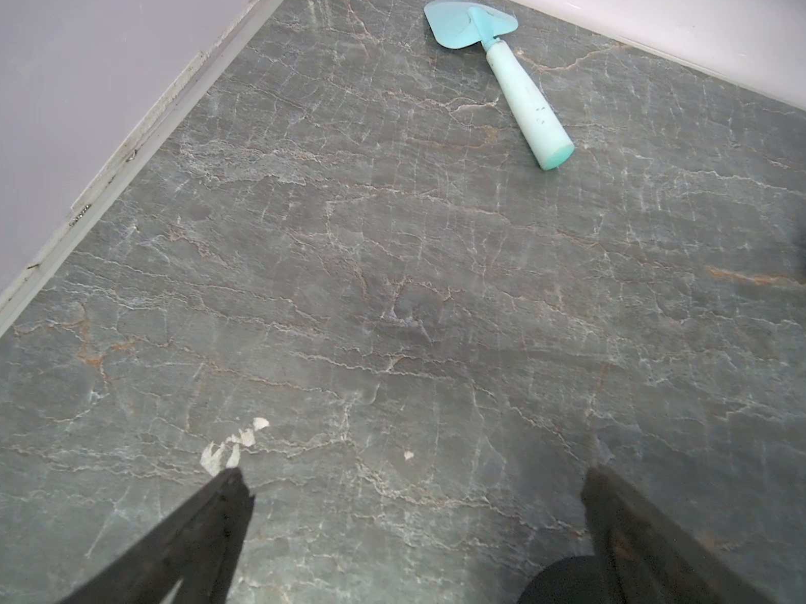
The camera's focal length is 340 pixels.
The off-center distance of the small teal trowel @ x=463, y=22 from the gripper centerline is 4.5 centimeters to the right.
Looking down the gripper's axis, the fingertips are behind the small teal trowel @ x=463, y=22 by 28.6 centimeters.
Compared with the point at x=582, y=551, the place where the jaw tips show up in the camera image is higher.
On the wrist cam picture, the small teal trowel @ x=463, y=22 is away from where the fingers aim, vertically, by 14.8 centimeters up.
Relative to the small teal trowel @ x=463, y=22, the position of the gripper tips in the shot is lower.
